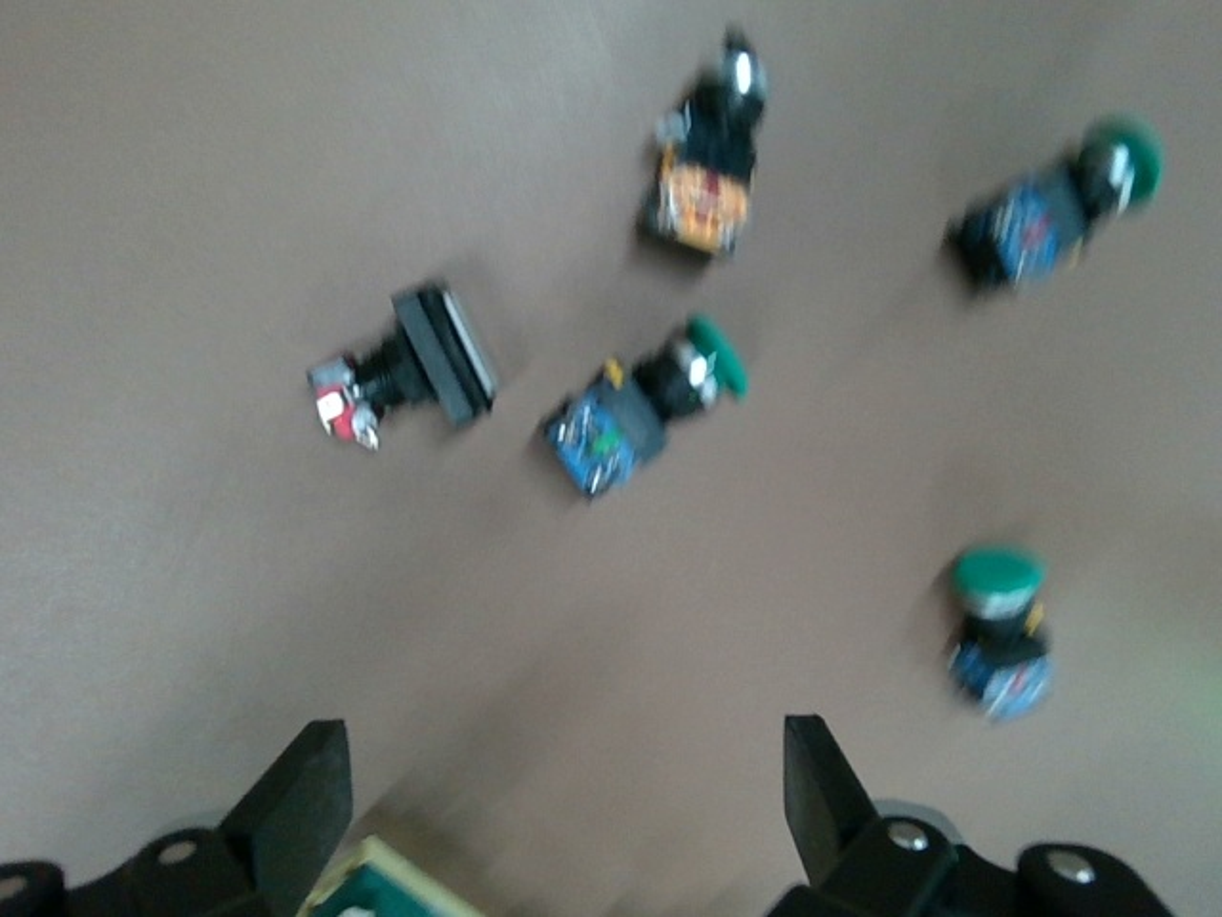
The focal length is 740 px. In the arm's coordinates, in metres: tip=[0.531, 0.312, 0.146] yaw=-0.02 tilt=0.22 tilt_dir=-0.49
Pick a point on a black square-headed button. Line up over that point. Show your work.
Black square-headed button: pixel (413, 367)
Where the gripper would land: (515, 530)
Gap right in the image ≈ -0.035 m
Gap up in the image ≈ 0.071 m
Image right, in the arm's axes = (cos(yaw), sin(yaw)) = (cos(-0.02), sin(-0.02)) = (1.000, -0.020)
Image up, in the arm's axes = (-sin(yaw), cos(yaw)) = (0.020, 1.000)
Move = gap right * image right + gap up * image up = -0.035 * (1.000, -0.020) + 0.071 * (0.020, 1.000) = (-0.034, 0.072) m
New position = tip + move = (0.531, 0.312) + (-0.034, 0.072) = (0.497, 0.384) m
Length of the move = sqrt((-0.034)^2 + 0.072^2) = 0.080 m
Lined up before the move (within 0.02 m)? 0.080 >= 0.02, so no
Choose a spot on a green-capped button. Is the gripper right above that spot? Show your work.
Green-capped button: pixel (642, 405)
Where the gripper would land: (515, 530)
Gap right in the image ≈ 0.048 m
Gap up in the image ≈ 0.054 m
Image right, in the arm's axes = (cos(yaw), sin(yaw)) = (cos(-0.02), sin(-0.02)) = (1.000, -0.020)
Image up, in the arm's axes = (-sin(yaw), cos(yaw)) = (0.020, 1.000)
Move = gap right * image right + gap up * image up = 0.048 * (1.000, -0.020) + 0.054 * (0.020, 1.000) = (0.049, 0.053) m
New position = tip + move = (0.531, 0.312) + (0.049, 0.053) = (0.580, 0.365) m
Length of the move = sqrt(0.049^2 + 0.053^2) = 0.072 m
Lined up (within 0.02 m)? 0.072 >= 0.02, so no
